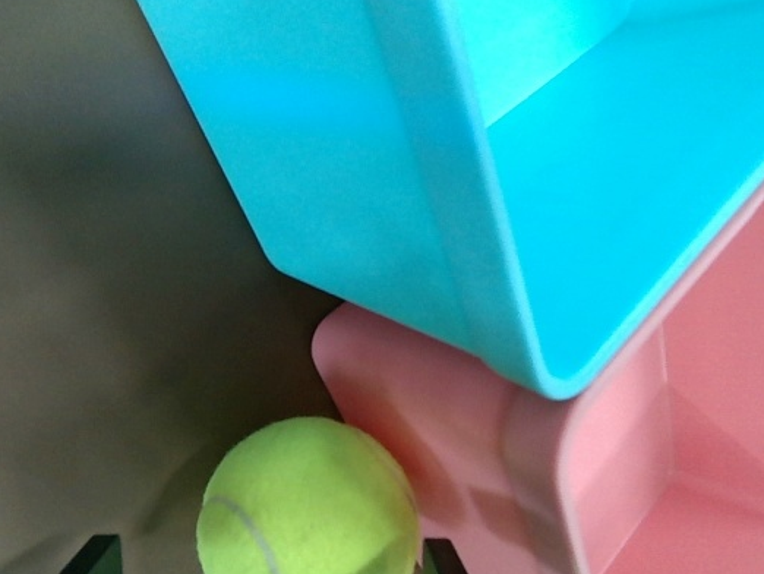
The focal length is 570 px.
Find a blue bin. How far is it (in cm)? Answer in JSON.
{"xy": [578, 167], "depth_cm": 18.2}
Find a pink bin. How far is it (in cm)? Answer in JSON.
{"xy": [613, 508], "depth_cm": 37.7}
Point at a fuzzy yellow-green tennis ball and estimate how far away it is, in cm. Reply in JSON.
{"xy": [308, 536], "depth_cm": 14.6}
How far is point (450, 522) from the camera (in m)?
0.182
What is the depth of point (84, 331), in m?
0.151
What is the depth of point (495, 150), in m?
0.217
